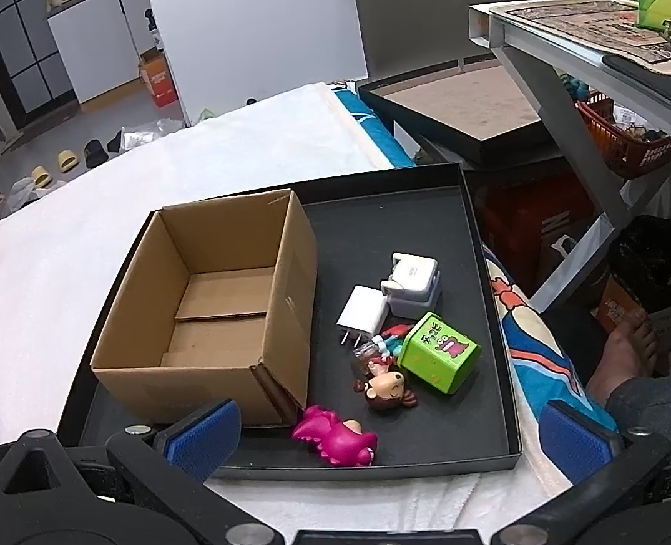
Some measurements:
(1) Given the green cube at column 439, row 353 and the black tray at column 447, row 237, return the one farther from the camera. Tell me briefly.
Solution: The black tray is deeper.
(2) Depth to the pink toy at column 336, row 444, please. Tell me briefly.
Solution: That's 31.7cm.
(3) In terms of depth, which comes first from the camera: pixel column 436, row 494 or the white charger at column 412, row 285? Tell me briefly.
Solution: Pixel column 436, row 494, by the look of it.
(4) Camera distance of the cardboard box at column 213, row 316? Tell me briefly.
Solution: About 45.3cm from the camera.
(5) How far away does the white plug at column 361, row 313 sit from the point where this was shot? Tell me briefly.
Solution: Maybe 41.0cm.
